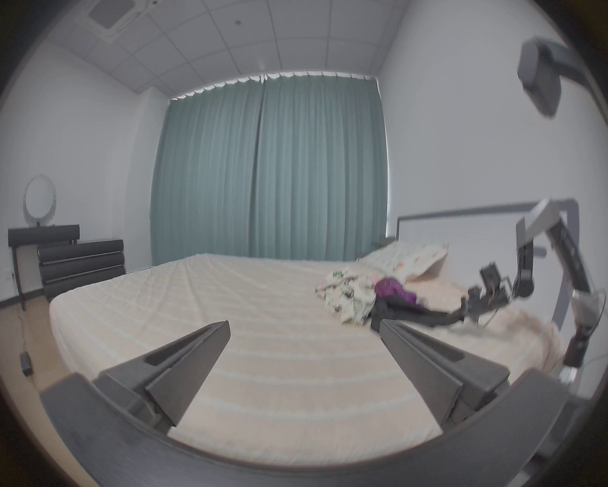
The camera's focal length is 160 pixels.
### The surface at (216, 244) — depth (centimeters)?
Looks like 193.5 cm.

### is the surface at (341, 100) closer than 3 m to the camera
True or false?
true

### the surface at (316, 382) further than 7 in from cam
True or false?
true

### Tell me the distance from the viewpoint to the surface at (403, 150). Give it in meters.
It's roughly 1.363 m from the lens.

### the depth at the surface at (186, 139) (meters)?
It's roughly 1.802 m from the lens.

